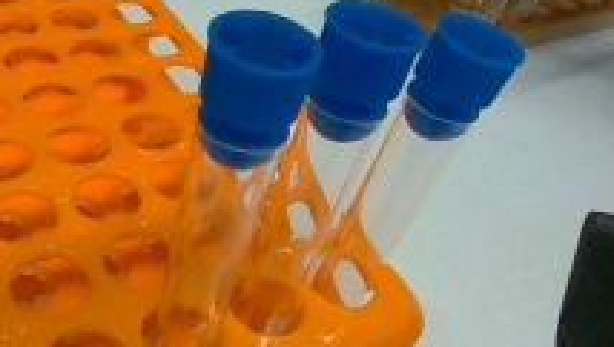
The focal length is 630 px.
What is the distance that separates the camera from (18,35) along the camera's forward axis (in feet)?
0.691

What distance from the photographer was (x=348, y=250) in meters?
0.149

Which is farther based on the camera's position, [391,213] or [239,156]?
[391,213]

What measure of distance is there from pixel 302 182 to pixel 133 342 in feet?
0.165

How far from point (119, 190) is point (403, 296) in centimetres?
7.9

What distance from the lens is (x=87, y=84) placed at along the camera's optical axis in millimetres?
191

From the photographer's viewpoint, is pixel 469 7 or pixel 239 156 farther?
pixel 469 7

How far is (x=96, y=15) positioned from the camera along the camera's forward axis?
0.224m

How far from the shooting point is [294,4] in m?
0.384

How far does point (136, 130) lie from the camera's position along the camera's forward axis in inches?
7.32

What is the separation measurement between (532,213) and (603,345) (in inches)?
8.36

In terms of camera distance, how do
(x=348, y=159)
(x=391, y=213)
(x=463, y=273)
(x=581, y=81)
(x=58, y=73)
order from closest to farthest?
(x=348, y=159), (x=391, y=213), (x=58, y=73), (x=463, y=273), (x=581, y=81)

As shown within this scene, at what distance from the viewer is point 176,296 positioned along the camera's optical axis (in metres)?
0.120

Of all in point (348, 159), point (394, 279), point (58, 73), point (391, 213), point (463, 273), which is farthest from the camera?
point (463, 273)

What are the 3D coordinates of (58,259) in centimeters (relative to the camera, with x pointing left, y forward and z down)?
(5.9, 14.0, 2.0)

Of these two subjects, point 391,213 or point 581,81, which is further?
point 581,81

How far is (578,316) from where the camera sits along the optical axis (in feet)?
0.291

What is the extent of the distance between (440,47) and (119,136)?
0.321 feet

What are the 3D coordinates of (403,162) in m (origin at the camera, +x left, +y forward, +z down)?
(-0.019, 0.133, -0.002)

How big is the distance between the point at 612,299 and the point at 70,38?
0.183 meters

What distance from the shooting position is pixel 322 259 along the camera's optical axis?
15.2 centimetres

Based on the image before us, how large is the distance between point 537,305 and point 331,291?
4.80 inches

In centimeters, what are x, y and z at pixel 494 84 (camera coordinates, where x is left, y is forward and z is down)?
(-3.2, 11.8, -1.5)
